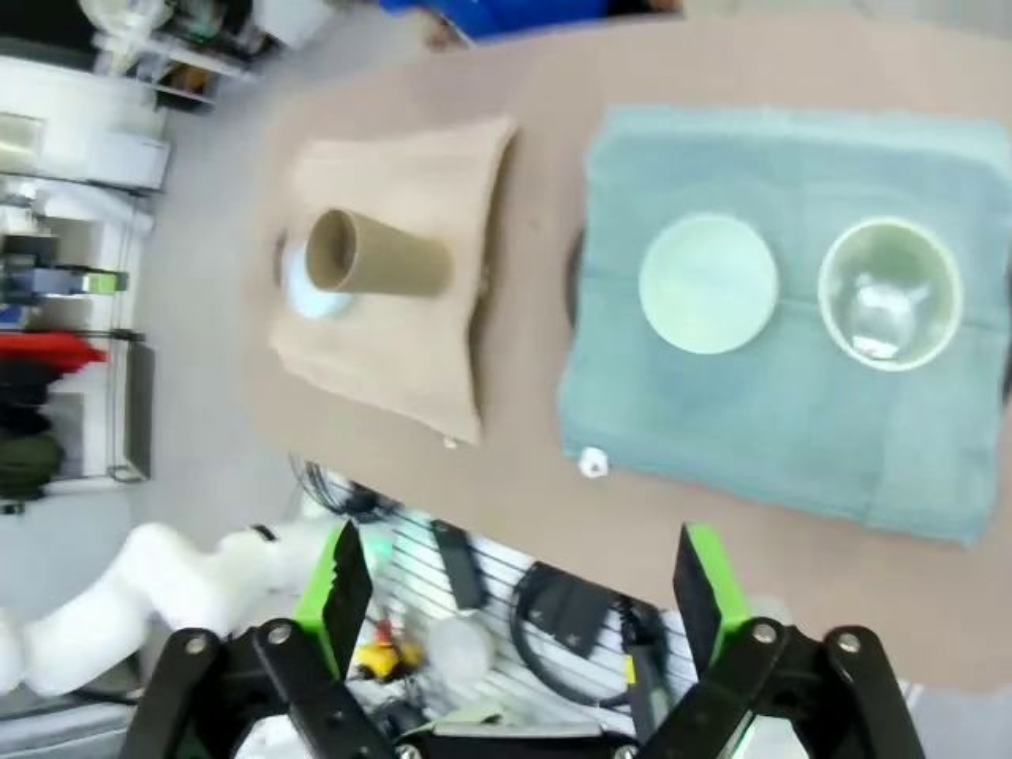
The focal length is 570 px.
1. Estimate how far from the lens the pale green bowl @ (891,285) is.
(1) 8.3 centimetres
(2) 3.8 centimetres
(3) 39.5 centimetres
(4) 18.2 centimetres
3
2. What does the tan tumbler measure across?
(1) 16.2 centimetres
(2) 7.4 centimetres
2
3. How far back from the lens is the tan tumbler?
(1) 56.0 centimetres
(2) 114.9 centimetres
(3) 235.8 centimetres
1
